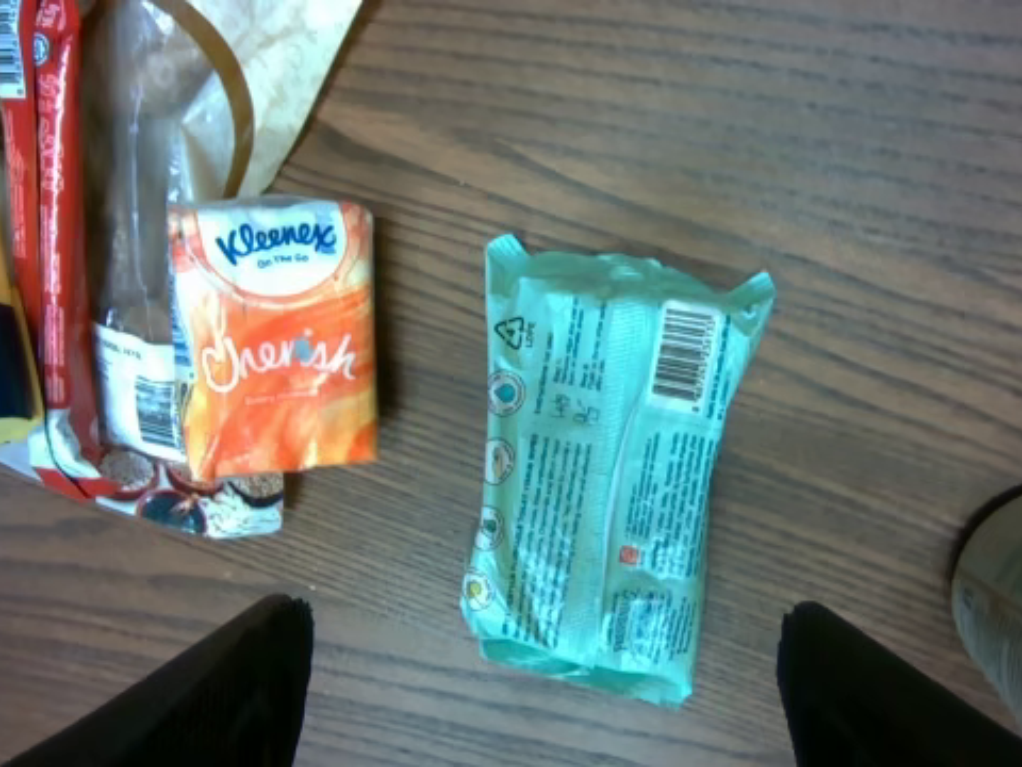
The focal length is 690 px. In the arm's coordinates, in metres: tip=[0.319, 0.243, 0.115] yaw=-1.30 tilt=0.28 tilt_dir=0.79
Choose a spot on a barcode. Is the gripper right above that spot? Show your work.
Barcode: at (156, 412)
Where the gripper would land: (602, 444)
Error right in the picture ≈ -0.133 m
Error up in the picture ≈ 0.005 m
Picture right, in the arm's axes = (cos(yaw), sin(yaw)) = (cos(-1.30), sin(-1.30)) = (0.267, -0.964)
Picture up, in the arm's axes = (-sin(yaw), cos(yaw)) = (0.964, 0.267)
Move = error right × picture right + error up × picture up = -0.133 × (0.267, -0.964) + 0.005 × (0.964, 0.267) = (-0.031, 0.130) m
Goal = tip + move = (0.319, 0.243) + (-0.031, 0.130) = (0.288, 0.373) m
Length of the move = √((-0.031)² + 0.130²) = 0.134 m
Lined up (within 0.02 m)? 0.134 ≥ 0.02, so no
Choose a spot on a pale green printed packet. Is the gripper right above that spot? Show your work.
Pale green printed packet: at (624, 344)
Where the gripper would land: (602, 444)
Error right in the picture ≈ 0.006 m
Error up in the picture ≈ 0.028 m
Picture right, in the arm's axes = (cos(yaw), sin(yaw)) = (cos(-1.30), sin(-1.30)) = (0.267, -0.964)
Picture up, in the arm's axes = (-sin(yaw), cos(yaw)) = (0.964, 0.267)
Move = error right × picture right + error up × picture up = 0.006 × (0.267, -0.964) + 0.028 × (0.964, 0.267) = (0.029, 0.002) m
Goal = tip + move = (0.319, 0.243) + (0.029, 0.002) = (0.348, 0.245) m
Length of the move = √(0.029² + 0.002²) = 0.029 m
Lined up (within 0.02 m)? 0.029 ≥ 0.02, so no
